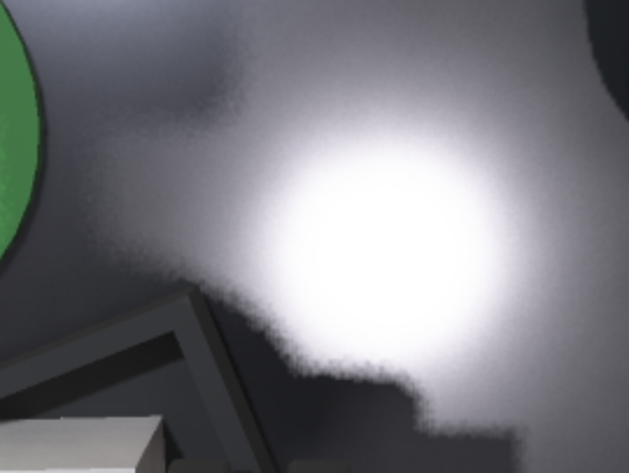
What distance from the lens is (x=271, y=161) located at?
190mm

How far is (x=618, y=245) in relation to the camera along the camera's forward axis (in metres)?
0.193

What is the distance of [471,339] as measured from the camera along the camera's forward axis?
19.4 cm

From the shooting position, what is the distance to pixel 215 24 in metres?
0.188

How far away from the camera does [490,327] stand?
194mm

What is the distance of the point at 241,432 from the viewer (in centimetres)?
17.4

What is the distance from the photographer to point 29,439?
0.175 m

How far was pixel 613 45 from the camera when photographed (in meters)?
0.191
